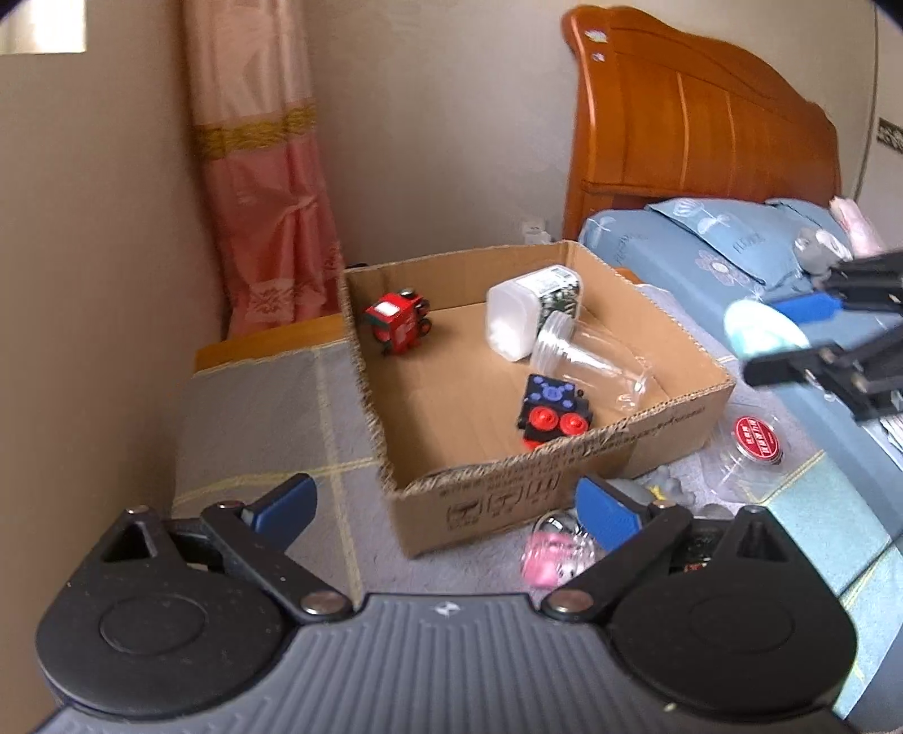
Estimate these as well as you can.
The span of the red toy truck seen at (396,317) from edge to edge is 5.4 cm.
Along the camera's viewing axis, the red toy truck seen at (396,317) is 32.9 cm out.
